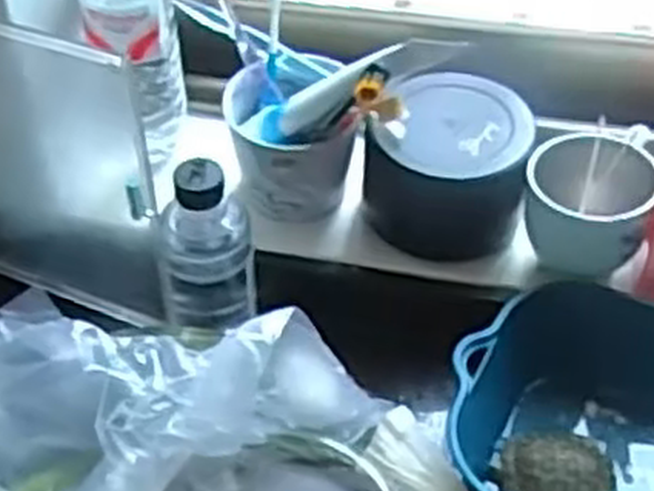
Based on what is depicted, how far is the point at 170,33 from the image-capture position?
0.705m

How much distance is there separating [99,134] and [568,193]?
1.082 feet

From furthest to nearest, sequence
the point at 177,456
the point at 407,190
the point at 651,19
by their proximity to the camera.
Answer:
the point at 651,19
the point at 407,190
the point at 177,456

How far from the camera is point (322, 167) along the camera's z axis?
2.331 ft

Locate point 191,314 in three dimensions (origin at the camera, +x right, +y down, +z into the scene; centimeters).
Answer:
(-9.3, 4.8, 69.7)

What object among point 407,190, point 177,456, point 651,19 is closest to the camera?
point 177,456

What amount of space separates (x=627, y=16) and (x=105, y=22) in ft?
1.559

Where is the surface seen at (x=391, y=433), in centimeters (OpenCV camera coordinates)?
(3.9, 11.6, 64.2)

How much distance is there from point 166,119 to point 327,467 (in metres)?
0.275

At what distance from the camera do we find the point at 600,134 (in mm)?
680

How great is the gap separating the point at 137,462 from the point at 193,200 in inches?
6.25

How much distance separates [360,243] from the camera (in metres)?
0.726

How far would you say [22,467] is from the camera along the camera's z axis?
2.100 feet

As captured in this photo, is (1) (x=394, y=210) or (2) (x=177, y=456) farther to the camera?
(1) (x=394, y=210)

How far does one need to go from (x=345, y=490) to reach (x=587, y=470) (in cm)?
14.4

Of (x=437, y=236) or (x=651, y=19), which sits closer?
(x=437, y=236)

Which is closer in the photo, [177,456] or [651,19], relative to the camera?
[177,456]

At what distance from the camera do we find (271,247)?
27.97 inches

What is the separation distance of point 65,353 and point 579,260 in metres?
0.330

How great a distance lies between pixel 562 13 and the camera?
3.034ft

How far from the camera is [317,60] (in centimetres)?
72.7

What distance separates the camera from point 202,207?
0.618 m

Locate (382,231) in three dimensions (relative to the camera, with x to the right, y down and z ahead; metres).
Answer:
(0.038, -0.010, 0.728)
